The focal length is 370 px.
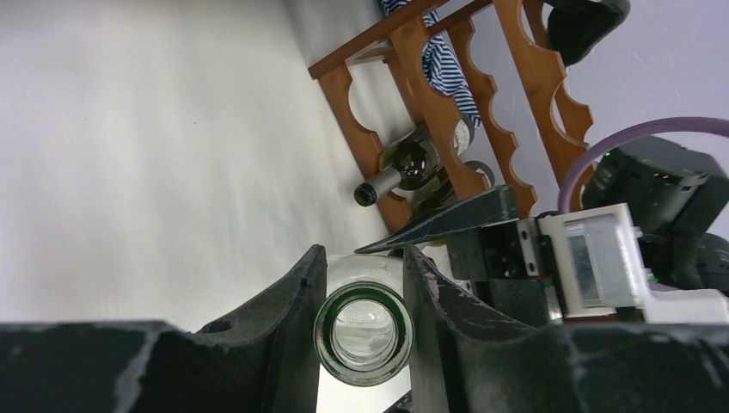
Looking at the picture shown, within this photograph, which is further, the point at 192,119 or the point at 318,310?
the point at 192,119

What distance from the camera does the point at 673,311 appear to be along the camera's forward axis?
0.16 m

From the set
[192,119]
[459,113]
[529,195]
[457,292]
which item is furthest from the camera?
[529,195]

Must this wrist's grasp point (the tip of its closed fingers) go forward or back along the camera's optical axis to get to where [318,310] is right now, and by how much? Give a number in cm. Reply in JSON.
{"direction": "back", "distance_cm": 3.3}

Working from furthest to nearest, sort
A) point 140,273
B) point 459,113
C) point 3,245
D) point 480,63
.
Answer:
1. point 480,63
2. point 459,113
3. point 140,273
4. point 3,245

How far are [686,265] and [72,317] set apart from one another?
0.40 meters

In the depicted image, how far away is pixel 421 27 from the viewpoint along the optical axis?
15.42 inches

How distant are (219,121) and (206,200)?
0.08 metres

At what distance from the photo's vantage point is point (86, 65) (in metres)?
0.27

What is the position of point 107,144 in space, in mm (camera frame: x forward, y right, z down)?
(267, -192, -46)

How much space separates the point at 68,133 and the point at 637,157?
0.37 metres

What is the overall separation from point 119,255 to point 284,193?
0.539 feet

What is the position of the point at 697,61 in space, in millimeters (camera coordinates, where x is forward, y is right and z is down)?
(587, 521, -233)

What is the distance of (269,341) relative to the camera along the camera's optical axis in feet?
0.21

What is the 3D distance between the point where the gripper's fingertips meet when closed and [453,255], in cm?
16.3

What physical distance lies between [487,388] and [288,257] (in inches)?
13.22

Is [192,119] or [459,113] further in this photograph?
[459,113]

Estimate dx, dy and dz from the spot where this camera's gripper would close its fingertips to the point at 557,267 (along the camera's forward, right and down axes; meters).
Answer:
(0.066, 0.111, 0.016)

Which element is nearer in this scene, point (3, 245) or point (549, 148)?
point (3, 245)

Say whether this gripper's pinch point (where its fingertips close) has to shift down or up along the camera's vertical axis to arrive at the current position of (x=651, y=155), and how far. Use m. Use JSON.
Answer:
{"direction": "up", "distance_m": 0.051}

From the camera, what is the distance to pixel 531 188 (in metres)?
0.61

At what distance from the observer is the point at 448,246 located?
0.30m

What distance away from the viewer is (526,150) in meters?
0.74

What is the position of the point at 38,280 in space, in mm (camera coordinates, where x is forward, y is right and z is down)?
(221, -200, 43)

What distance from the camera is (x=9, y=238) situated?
0.706 feet

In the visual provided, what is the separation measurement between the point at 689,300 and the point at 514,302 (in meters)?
0.09

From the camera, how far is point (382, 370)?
4.20 inches
